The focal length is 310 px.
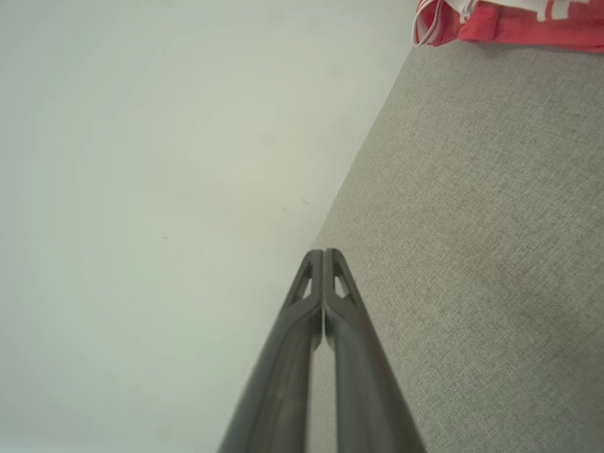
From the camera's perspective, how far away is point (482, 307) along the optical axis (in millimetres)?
171

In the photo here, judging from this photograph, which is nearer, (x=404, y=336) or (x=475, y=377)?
(x=475, y=377)

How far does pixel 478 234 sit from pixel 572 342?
8.5 centimetres

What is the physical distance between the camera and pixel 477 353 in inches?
6.43

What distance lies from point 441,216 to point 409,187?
0.197 ft

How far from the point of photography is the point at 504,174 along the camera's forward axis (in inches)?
7.44

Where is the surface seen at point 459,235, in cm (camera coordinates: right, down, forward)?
(11.1, 0.6, 20.7)

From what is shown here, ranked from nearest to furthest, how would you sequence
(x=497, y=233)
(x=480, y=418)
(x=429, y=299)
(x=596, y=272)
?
(x=596, y=272), (x=480, y=418), (x=497, y=233), (x=429, y=299)

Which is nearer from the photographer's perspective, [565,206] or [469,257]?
[565,206]

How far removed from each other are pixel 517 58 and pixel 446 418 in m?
0.255

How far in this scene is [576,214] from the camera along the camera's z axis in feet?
0.458

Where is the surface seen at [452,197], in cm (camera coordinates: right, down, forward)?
(11.5, -2.2, 22.9)

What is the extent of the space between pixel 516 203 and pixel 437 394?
5.02 inches

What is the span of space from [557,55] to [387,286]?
202mm

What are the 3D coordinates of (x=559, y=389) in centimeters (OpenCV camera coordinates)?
(11.6, 7.3, 12.1)

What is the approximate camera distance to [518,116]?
195mm

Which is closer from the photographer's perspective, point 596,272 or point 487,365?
point 596,272

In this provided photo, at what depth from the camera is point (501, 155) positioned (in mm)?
198

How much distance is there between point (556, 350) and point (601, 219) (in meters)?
0.065

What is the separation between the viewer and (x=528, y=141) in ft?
0.593

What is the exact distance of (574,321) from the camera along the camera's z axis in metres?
0.125

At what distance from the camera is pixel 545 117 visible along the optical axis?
0.575ft

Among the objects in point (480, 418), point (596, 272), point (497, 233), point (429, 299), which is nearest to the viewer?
point (596, 272)
